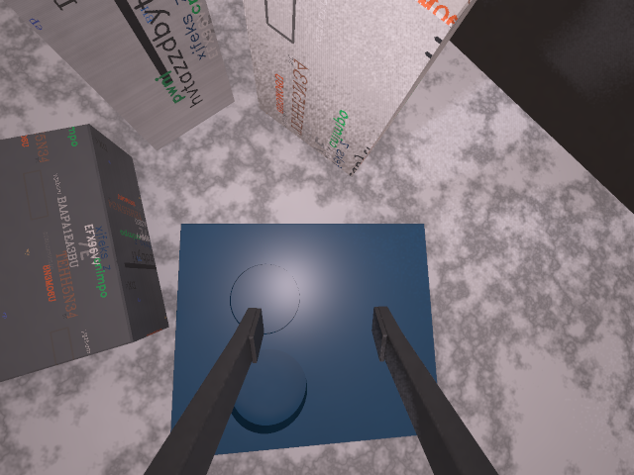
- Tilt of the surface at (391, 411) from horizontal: 0°
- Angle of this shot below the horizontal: 79°
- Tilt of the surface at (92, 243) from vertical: 90°
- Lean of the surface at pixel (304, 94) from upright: 0°
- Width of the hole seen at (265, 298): 1.7 inches
